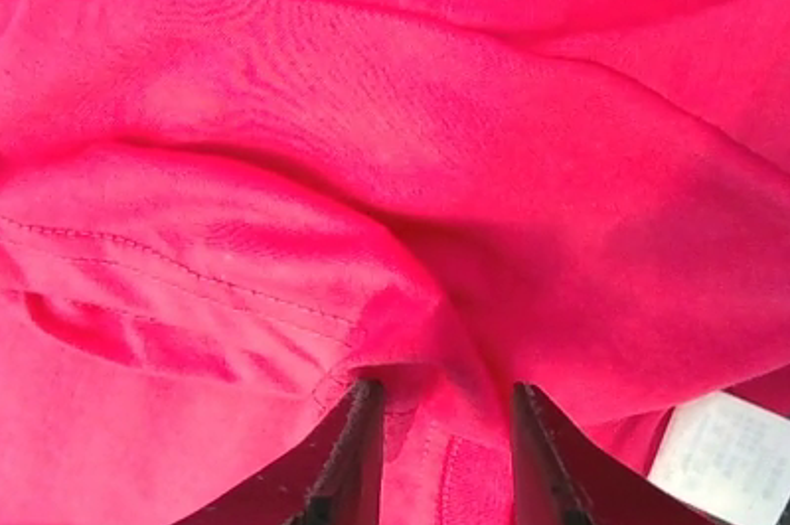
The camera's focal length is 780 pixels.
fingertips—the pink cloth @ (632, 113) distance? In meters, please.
0.064
